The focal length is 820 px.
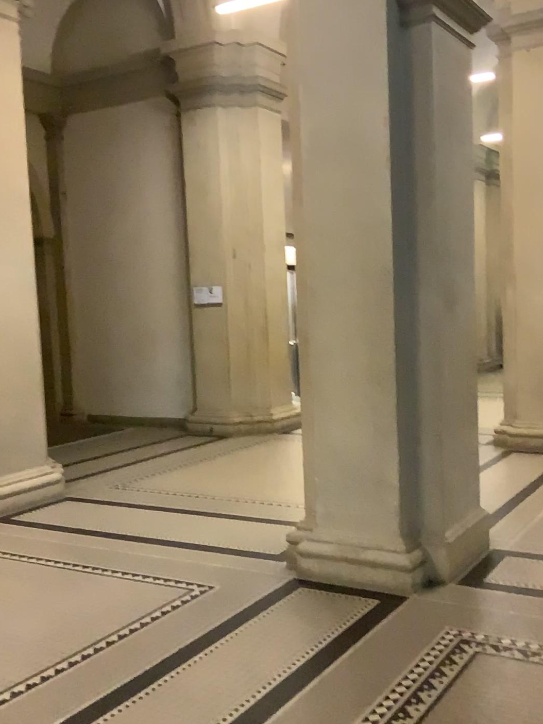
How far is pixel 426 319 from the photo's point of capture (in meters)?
4.38

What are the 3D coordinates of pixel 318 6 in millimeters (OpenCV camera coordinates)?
(255, -1914, 4408)

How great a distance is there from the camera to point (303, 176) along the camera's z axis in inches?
179

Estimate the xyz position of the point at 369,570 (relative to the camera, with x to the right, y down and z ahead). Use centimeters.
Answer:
(53, 114, 447)

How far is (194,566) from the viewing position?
4.87 m

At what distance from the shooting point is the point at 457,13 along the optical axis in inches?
172

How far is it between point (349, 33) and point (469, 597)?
9.90ft

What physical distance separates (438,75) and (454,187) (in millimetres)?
616

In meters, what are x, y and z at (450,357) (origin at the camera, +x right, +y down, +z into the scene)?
(0.97, -0.02, 4.42)

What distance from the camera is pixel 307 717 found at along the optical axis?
3066mm

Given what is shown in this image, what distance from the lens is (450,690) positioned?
3.20 m

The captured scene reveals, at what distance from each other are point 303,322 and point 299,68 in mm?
1396

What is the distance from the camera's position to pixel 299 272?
4611 millimetres

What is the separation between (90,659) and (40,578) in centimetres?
116

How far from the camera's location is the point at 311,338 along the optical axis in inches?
181

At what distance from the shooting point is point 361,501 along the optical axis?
14.8 ft

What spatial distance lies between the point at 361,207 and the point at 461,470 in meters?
1.54

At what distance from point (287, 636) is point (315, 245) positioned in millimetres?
2051
